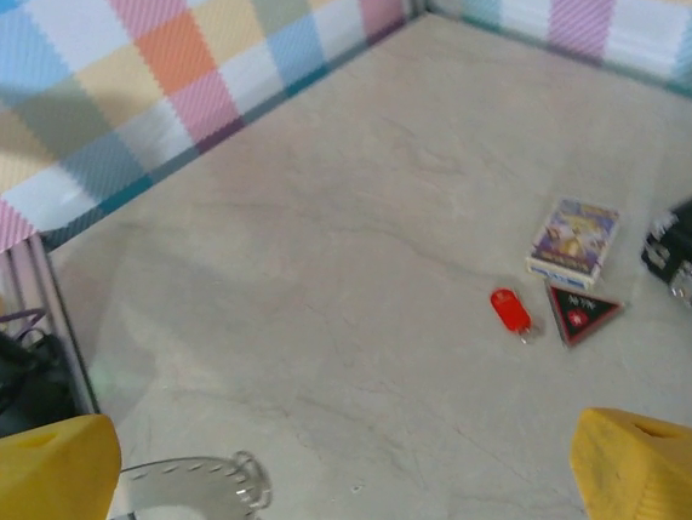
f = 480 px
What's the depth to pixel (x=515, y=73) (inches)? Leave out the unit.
25.3
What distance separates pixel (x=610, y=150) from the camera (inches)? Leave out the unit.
20.4
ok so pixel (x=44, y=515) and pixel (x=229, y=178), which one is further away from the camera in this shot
pixel (x=229, y=178)
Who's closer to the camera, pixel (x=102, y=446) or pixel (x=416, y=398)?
pixel (x=102, y=446)
